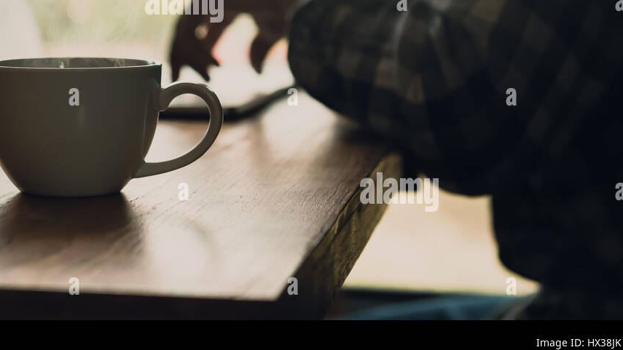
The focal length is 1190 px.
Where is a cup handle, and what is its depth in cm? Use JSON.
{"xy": [203, 142], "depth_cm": 65.5}
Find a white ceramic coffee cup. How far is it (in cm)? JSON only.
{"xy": [81, 122], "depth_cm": 61.7}
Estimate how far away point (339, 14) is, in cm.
82.6
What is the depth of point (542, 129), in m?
0.756
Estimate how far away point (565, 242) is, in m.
0.910
